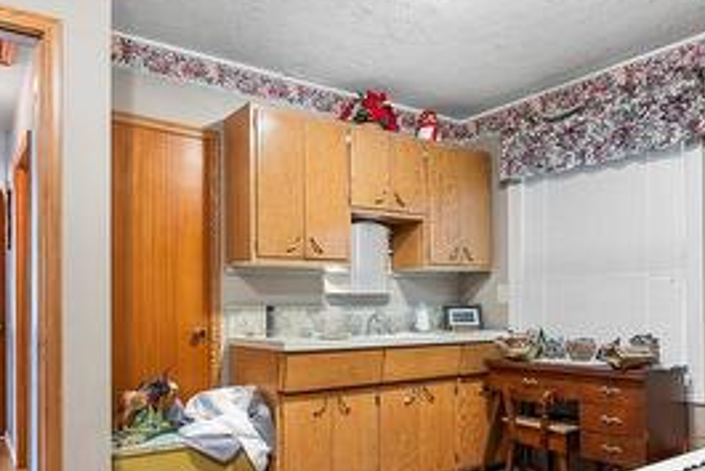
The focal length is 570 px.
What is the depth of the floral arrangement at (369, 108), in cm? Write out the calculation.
Edge pixels: (341, 112), (399, 125)
Actual size ≈ 38.1 cm
Apparent size = √((399 − 341)² + (125 − 112)²) = 59 px
Distance from the camera = focal length × actual size ÷ apparent size = 570 × 38.1 ÷ 59 = 368.1 cm
